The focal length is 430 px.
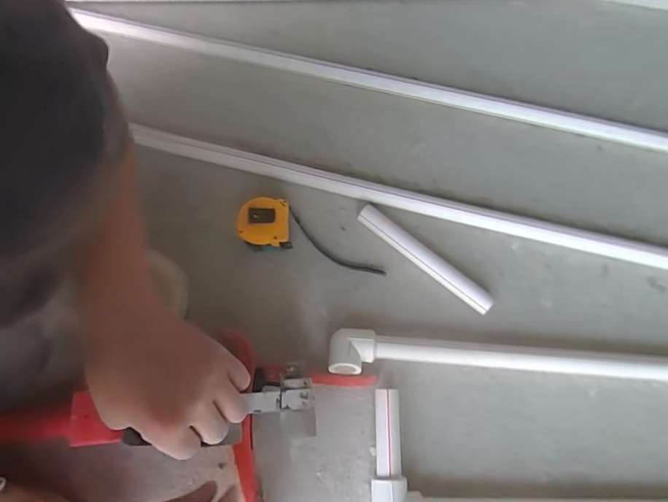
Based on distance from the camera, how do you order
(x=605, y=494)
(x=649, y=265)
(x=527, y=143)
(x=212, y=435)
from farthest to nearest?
(x=527, y=143), (x=649, y=265), (x=605, y=494), (x=212, y=435)

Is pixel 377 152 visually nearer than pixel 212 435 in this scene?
No

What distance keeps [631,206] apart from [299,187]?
1.502 ft

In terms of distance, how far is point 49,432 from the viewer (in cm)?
44.4

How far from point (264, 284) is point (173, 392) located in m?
0.24

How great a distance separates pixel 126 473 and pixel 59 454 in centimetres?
7.1

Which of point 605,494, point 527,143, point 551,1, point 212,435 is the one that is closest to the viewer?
point 212,435

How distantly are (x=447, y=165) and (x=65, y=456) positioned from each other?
58.1 centimetres

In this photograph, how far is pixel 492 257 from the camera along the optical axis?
563mm

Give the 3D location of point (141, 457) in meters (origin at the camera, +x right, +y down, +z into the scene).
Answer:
(-0.205, 0.220, 0.465)

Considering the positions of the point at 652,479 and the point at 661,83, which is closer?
the point at 652,479

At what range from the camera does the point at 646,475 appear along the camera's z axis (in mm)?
470

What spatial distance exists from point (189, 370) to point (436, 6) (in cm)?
68.0

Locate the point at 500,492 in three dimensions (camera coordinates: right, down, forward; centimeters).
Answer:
(17.6, 25.4, 45.8)

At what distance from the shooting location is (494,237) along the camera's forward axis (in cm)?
56.8

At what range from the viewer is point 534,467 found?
473 millimetres

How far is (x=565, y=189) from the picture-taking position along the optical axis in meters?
0.61

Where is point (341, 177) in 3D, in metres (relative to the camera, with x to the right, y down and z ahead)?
(0.010, -0.098, 0.582)

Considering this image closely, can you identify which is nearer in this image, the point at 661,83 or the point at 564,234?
the point at 564,234

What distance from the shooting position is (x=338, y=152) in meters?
0.64

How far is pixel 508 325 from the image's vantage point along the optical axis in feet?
1.76

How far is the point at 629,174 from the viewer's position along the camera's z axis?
61.0 cm

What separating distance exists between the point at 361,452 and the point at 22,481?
13.68 inches
